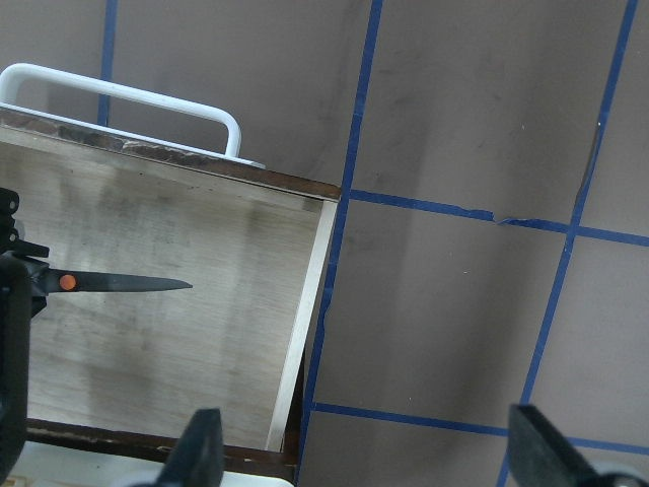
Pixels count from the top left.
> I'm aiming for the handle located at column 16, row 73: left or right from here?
left
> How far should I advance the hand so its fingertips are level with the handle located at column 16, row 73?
approx. 16.8 cm
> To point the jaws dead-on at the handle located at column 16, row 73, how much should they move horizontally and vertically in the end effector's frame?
left by 22.0 cm / up by 15.8 cm
